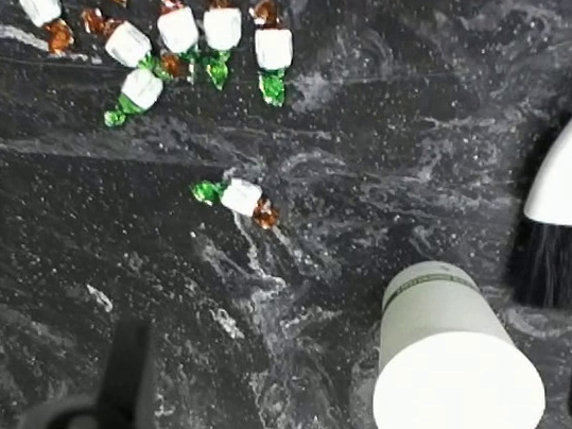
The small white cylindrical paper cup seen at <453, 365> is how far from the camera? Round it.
about 16 in
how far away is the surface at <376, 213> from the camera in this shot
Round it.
about 20 in
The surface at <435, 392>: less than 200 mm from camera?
no
